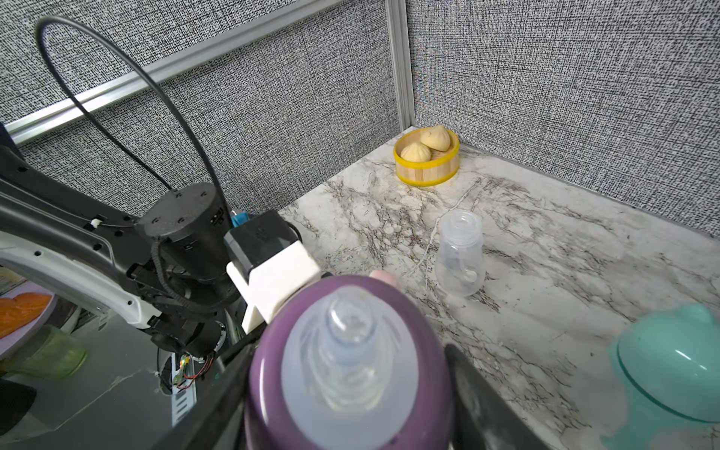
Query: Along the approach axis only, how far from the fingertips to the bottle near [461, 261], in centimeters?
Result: 24.1 cm
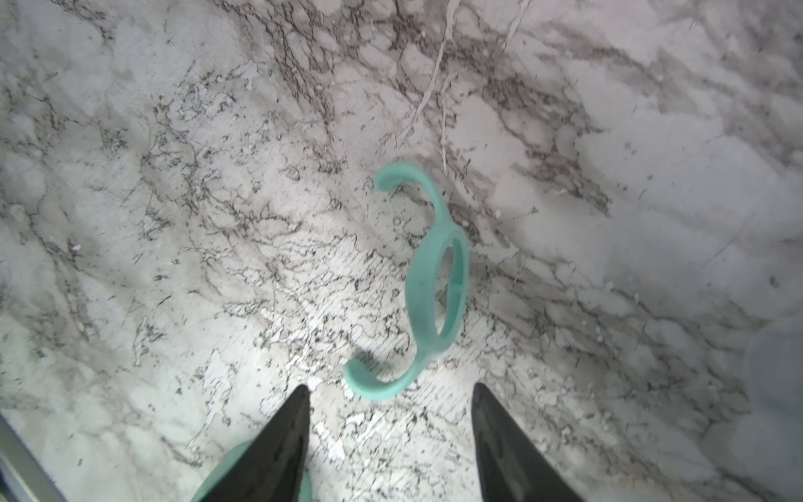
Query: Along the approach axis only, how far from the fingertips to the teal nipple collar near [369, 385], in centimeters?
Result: 5.5 cm
